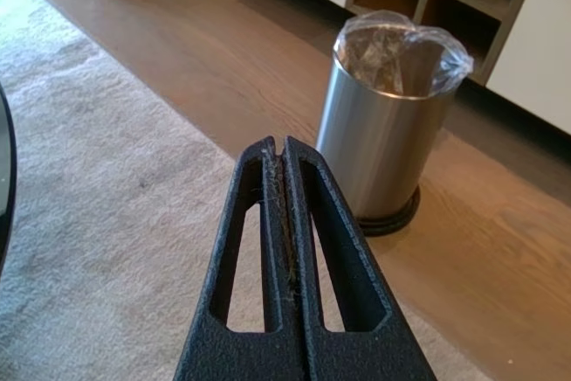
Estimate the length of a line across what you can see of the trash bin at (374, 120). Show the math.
Real size: about 18.0 cm
Endpoints: (325, 101), (432, 143)
Apparent size = sqrt((432 - 325)^2 + (143 - 101)^2) = 115 px
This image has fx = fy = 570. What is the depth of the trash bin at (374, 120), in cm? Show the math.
Distance from the camera = focal length * real size / apparent size = 570 * 18.0 / 115 = 89.2 cm
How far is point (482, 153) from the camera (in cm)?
117.6
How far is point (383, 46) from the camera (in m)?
0.94
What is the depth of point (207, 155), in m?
1.14
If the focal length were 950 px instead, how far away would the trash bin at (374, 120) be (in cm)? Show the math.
Distance from the camera = focal length * real size / apparent size = 950 * 18.0 / 115 = 148.7 cm
